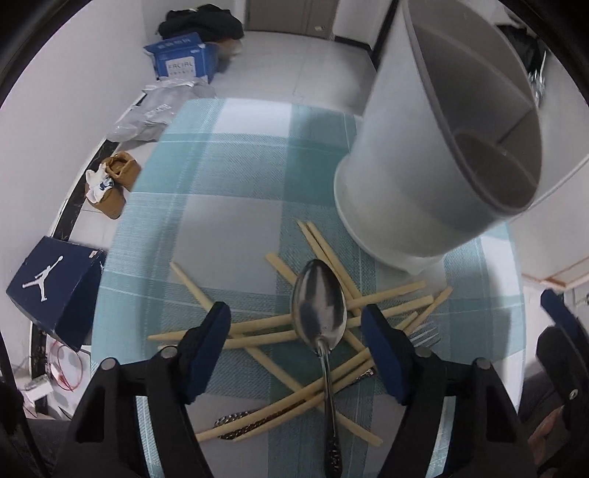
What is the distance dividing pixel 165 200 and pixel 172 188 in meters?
0.013

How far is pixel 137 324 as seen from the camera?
0.399 feet

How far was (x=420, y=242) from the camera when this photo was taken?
11.6 cm

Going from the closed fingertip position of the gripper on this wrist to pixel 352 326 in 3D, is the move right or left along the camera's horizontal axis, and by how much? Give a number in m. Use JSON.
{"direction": "right", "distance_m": 0.038}

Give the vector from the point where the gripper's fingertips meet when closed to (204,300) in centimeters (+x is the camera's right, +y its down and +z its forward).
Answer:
(-5.7, -0.3, 0.4)

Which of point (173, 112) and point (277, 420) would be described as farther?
point (173, 112)

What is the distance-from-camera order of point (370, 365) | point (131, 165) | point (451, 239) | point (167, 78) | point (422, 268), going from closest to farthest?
1. point (451, 239)
2. point (370, 365)
3. point (422, 268)
4. point (131, 165)
5. point (167, 78)

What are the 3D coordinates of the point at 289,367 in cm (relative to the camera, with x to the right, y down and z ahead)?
(-0.3, 7.3, 12.8)

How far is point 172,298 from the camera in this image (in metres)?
0.133

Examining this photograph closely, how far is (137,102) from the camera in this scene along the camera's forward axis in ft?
2.261

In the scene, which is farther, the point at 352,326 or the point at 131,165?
the point at 131,165

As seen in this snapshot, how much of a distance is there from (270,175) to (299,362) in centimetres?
14.1

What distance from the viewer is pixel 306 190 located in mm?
175

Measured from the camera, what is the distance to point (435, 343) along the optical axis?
0.474 ft

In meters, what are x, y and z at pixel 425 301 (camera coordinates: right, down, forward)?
(0.104, 0.040, 0.154)

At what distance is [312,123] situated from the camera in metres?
0.206

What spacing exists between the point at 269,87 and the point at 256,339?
1173 mm

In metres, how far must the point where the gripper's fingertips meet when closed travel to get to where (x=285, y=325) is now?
0.014

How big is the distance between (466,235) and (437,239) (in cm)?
1.7

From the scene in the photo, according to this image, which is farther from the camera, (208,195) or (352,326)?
(208,195)

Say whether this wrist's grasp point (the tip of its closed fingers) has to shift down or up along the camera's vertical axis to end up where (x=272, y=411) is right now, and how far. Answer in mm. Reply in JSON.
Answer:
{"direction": "down", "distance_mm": 60}

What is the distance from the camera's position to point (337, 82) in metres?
1.024

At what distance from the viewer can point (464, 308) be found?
15.8 cm

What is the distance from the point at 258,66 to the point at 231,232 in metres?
1.393

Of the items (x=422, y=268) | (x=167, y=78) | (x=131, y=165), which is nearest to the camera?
(x=422, y=268)

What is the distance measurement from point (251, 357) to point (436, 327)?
0.142 meters

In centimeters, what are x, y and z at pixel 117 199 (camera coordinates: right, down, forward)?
(-55.2, -16.2, 54.0)
